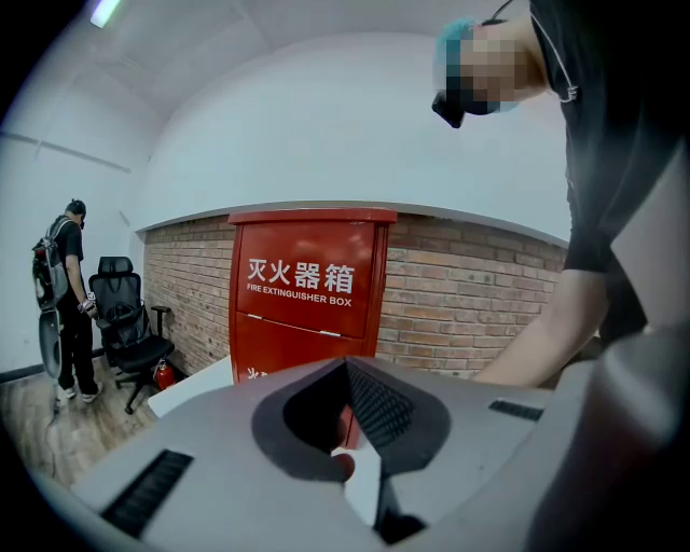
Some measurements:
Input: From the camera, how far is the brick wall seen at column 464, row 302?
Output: Approx. 61.7 centimeters.
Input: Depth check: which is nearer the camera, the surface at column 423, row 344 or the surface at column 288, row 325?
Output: The surface at column 288, row 325.
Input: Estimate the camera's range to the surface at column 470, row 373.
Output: Approx. 60.3 centimeters.
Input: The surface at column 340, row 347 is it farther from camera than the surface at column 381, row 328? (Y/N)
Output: N.
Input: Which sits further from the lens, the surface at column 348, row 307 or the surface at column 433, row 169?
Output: The surface at column 433, row 169.
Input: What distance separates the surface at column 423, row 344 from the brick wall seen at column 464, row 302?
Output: Approx. 26.0 centimeters.
